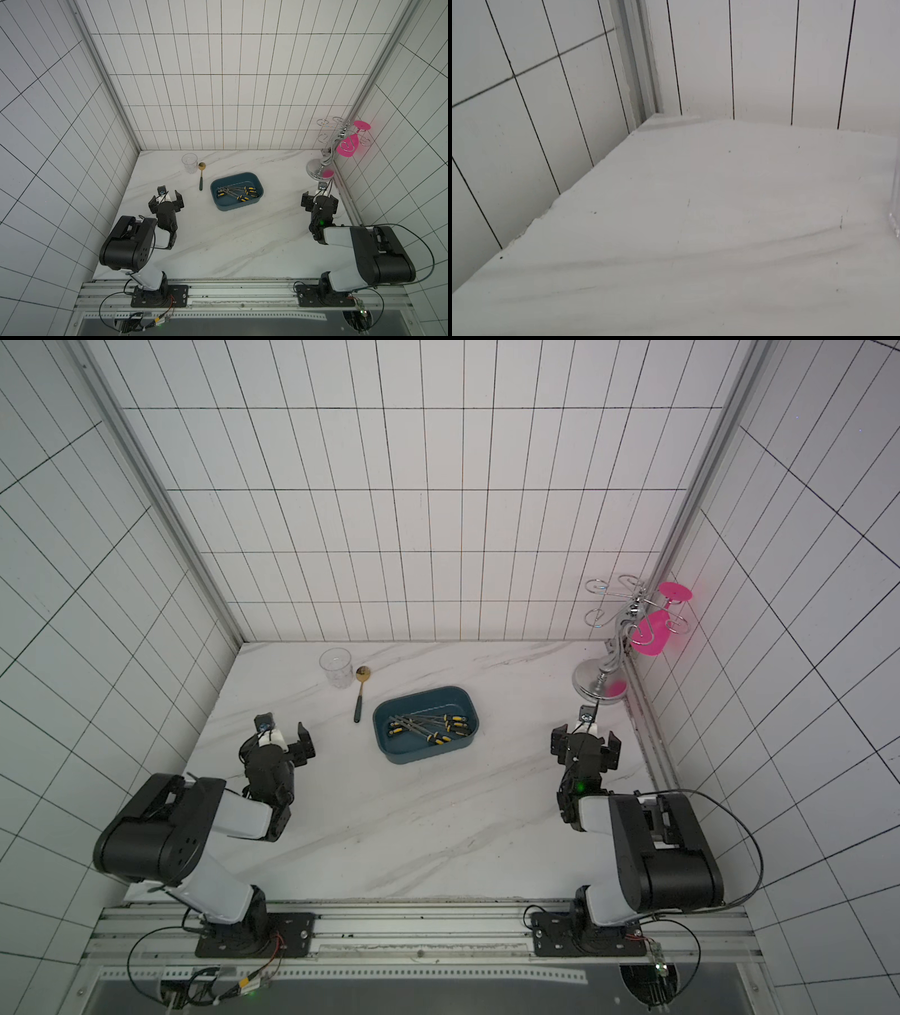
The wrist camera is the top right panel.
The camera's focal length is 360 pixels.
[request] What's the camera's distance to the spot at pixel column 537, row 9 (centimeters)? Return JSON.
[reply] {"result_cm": 39.8}
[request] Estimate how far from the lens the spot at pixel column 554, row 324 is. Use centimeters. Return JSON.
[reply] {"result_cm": 24.0}
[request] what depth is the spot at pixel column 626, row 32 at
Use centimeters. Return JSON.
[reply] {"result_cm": 47.4}
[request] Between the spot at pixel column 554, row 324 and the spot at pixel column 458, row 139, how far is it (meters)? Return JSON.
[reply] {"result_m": 0.177}
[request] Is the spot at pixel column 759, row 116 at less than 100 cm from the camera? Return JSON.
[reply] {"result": true}
